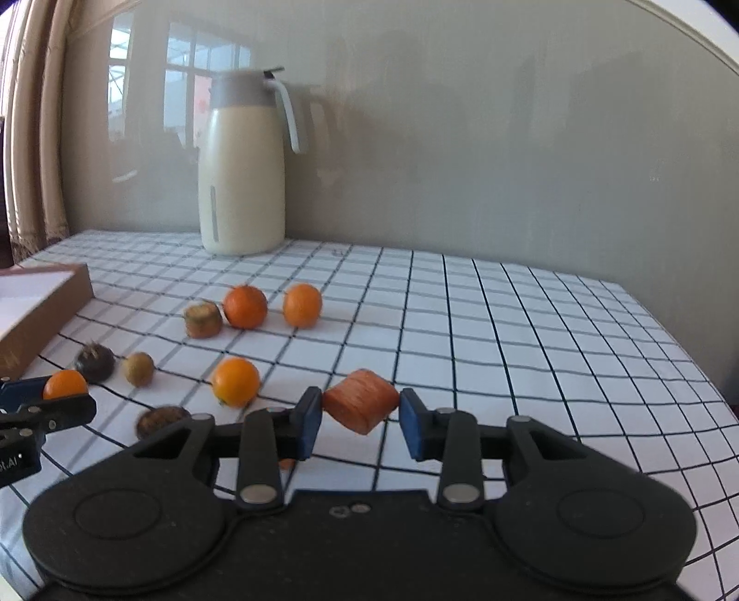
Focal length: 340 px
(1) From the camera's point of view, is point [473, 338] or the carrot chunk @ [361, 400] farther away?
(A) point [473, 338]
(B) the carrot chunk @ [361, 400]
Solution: (A)
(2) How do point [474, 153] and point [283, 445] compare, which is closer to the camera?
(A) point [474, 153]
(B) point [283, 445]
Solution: (B)
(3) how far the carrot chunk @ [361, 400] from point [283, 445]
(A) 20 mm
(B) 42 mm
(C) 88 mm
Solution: (B)
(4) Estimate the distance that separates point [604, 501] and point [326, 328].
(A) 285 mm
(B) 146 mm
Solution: (A)
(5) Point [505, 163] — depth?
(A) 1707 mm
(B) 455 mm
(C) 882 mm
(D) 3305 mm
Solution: (B)
